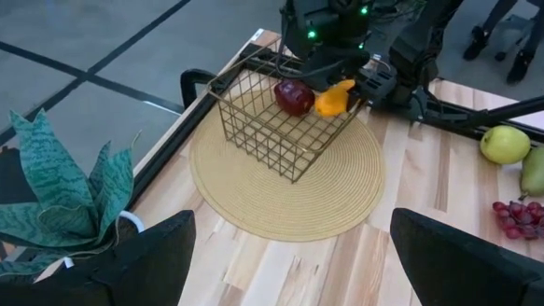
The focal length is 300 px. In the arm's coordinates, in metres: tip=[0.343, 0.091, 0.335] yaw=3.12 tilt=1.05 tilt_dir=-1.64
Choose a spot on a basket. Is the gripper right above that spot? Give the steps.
Basket: at (272, 140)
Where the gripper would land: below the image
Offset right in the image ≈ 0.023 m
Offset up in the image ≈ 0.337 m
Image right, in the arm's axes = (cos(yaw), sin(yaw)) = (cos(3.12), sin(3.12)) = (-1.000, 0.022)
Image up, in the arm's axes = (-sin(yaw), cos(yaw)) = (-0.022, -1.000)
Move = offset right × image right + offset up × image up = 0.023 × (-1.000, 0.022) + 0.337 × (-0.022, -1.000) = (-0.030, -0.336) m
Target = tip + move = (0.343, 0.091) + (-0.030, -0.336) = (0.313, -0.245) m
Length of the move = √((-0.030)² + (-0.336)²) = 0.337 m
Lined up (within 0.02 m)? 0.337 ≥ 0.02, so no
